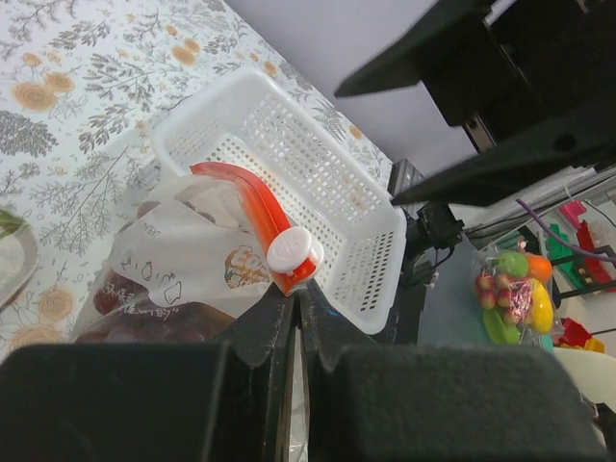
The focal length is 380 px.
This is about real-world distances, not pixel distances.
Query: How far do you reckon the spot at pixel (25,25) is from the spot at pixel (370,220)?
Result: 546 millimetres
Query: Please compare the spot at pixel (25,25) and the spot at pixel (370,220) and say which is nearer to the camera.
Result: the spot at pixel (25,25)
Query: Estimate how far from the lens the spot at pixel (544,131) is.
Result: 173 millimetres
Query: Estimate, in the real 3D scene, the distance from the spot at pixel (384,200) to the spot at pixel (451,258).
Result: 360 millimetres
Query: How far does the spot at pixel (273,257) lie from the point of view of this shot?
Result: 121 millimetres
